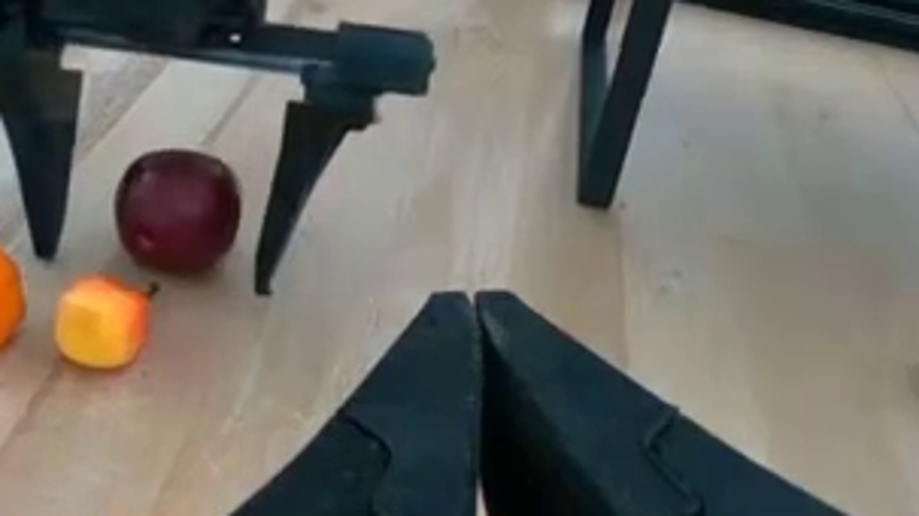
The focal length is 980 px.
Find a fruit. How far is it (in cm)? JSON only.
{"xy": [174, 207], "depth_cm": 34.1}
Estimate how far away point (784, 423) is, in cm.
35.2
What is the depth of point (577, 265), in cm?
41.5
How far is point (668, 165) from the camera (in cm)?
50.4
